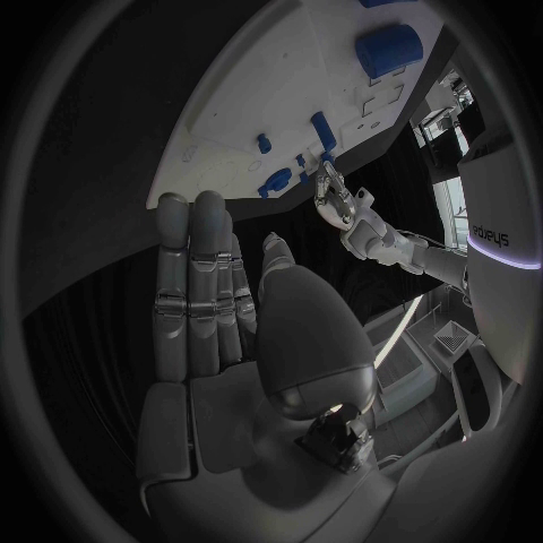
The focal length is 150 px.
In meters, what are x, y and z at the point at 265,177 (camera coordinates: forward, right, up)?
(0.279, -0.005, 0.149)

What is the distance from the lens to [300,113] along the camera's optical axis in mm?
127

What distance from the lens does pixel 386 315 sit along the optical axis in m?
1.973

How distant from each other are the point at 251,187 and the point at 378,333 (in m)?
2.587

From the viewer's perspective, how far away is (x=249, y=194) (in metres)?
0.316

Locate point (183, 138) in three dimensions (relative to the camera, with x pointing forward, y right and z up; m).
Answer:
(0.103, -0.075, 0.094)

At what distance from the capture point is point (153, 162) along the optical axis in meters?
0.109

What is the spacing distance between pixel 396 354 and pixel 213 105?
2.638 metres

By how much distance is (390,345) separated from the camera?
115.1cm

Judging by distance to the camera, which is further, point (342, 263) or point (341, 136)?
point (342, 263)

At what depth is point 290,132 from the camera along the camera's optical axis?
155mm

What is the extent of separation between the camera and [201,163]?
148 millimetres

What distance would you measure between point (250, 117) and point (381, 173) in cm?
173.8

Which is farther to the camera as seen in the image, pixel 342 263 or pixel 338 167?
pixel 342 263

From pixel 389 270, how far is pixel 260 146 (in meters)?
1.665

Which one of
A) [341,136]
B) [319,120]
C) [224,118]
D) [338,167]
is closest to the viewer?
[224,118]

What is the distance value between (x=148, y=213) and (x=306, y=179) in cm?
34.8

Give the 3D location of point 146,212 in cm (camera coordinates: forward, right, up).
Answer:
(16.3, -16.7, 6.4)

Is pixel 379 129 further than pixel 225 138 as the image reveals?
Yes

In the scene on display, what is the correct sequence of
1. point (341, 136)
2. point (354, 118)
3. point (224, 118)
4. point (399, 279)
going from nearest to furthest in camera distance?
point (224, 118)
point (354, 118)
point (341, 136)
point (399, 279)

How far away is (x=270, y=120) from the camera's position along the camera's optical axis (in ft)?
0.399

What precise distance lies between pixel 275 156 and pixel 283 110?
8.4 cm

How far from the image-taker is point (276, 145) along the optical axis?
0.170m
